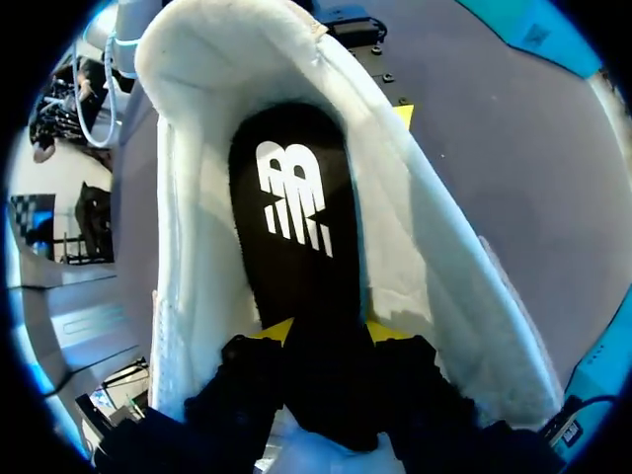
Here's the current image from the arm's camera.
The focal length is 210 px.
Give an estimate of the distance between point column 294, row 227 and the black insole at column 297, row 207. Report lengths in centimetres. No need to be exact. ~1 centimetre
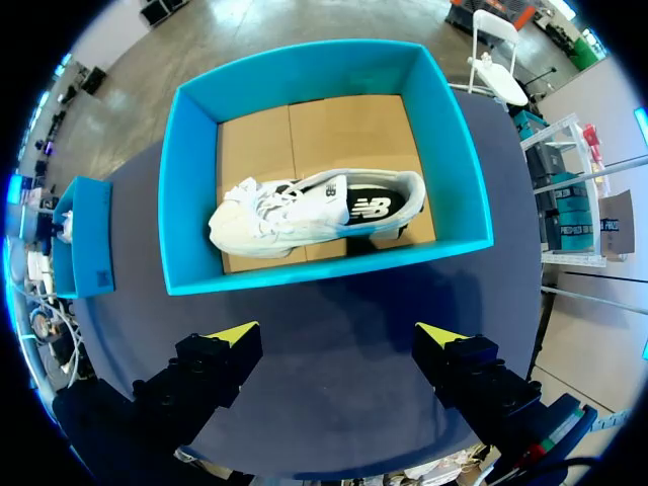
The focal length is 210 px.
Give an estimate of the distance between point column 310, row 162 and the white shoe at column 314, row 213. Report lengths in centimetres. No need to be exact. ~15 centimetres
